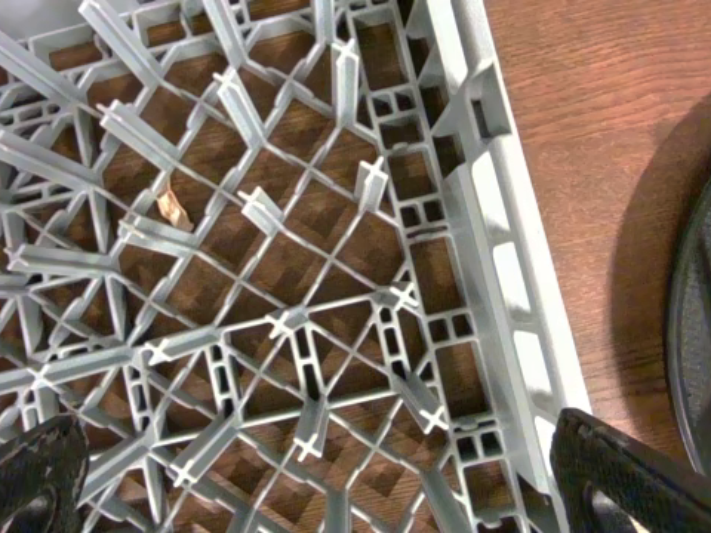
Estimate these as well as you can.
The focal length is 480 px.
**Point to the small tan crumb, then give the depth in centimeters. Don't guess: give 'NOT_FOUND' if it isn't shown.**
(169, 208), 28.9 cm

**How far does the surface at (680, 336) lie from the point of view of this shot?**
Roughly 28.0 cm.

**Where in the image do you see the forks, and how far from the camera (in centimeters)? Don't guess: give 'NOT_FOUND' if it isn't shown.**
NOT_FOUND

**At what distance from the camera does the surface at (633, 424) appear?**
The surface at (633, 424) sits about 29.1 cm away.

